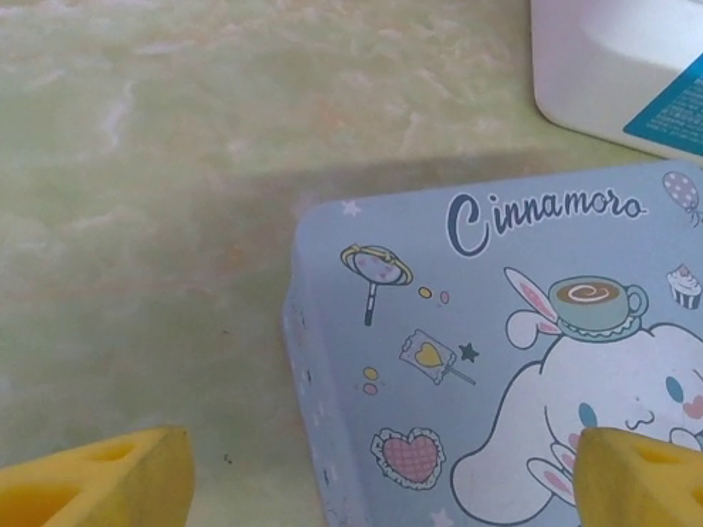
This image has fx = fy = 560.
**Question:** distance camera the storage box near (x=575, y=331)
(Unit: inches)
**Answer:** 6.9

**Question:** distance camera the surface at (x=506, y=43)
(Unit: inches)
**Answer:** 13.5

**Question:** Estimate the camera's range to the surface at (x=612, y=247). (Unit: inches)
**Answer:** 7.5

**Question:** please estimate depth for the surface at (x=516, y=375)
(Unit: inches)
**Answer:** 6.4

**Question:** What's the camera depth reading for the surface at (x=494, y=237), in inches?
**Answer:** 7.2

